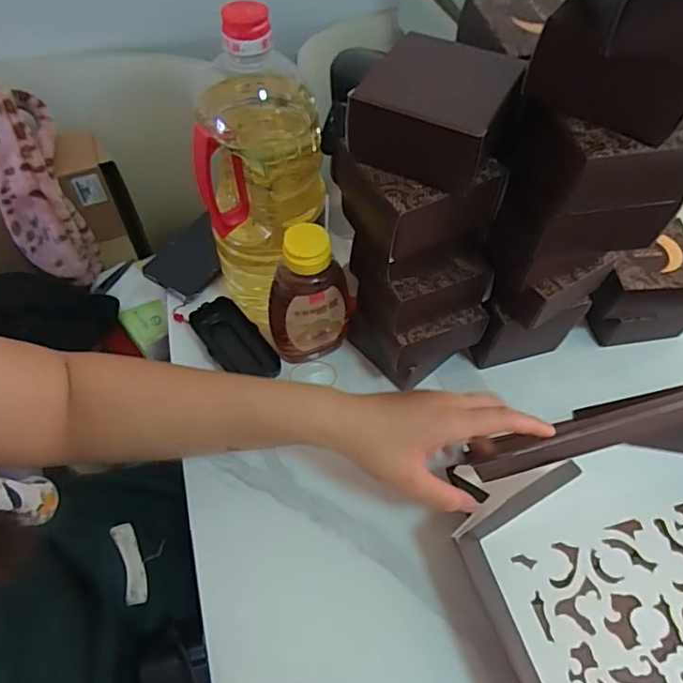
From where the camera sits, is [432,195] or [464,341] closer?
[432,195]

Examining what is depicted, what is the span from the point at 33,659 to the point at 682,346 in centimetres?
63.7

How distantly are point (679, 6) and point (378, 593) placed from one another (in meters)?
0.420

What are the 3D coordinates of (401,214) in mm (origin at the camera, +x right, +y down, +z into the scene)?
(38, -83, 358)

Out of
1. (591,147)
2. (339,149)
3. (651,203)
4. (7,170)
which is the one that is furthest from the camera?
(7,170)

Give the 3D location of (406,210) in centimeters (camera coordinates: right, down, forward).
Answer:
(4.2, -8.6, 35.8)

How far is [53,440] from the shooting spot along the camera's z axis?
1.242 ft

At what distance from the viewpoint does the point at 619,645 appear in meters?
0.396

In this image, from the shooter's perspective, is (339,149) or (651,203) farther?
(339,149)

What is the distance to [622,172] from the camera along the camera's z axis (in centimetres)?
33.0

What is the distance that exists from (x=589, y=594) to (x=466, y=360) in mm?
232

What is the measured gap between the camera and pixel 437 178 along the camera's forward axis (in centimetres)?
36.1

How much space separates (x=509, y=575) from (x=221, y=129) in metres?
0.425

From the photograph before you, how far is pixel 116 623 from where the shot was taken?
1.304 feet

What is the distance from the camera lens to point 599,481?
1.524 ft

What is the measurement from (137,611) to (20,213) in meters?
0.466

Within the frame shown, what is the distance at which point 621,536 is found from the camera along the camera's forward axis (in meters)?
0.440

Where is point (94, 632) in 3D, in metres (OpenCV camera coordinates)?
(-0.182, 0.214, 0.377)

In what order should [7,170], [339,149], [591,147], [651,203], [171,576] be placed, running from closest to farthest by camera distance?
[591,147] < [651,203] < [339,149] < [171,576] < [7,170]

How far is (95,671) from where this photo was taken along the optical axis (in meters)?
0.368

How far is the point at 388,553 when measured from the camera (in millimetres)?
451

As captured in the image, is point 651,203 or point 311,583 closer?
point 651,203

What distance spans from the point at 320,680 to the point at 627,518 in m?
0.280
